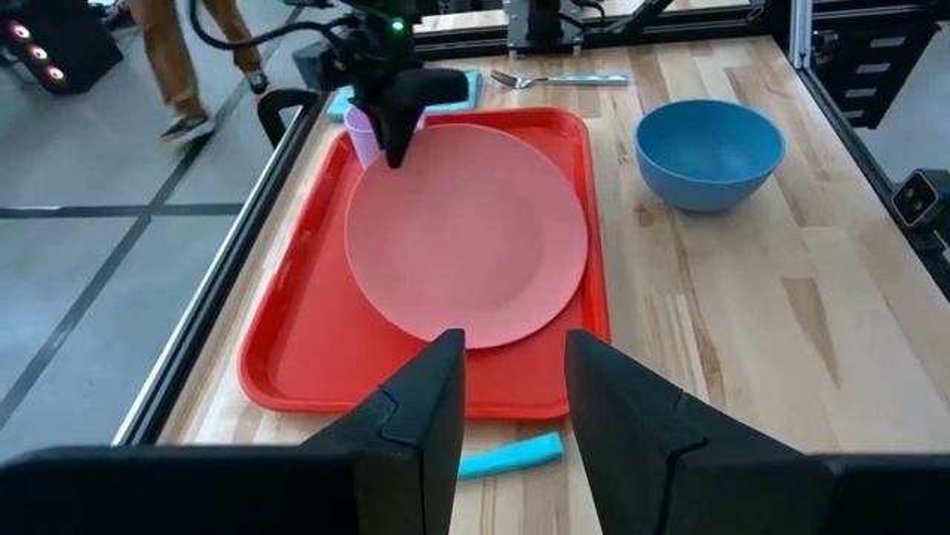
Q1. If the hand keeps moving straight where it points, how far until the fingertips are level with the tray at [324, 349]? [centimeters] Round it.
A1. Around 33 centimeters forward.

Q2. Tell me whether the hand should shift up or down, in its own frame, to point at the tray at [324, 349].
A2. The gripper should go down.

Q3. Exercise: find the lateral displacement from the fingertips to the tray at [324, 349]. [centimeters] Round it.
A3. Approximately 16 centimeters left.

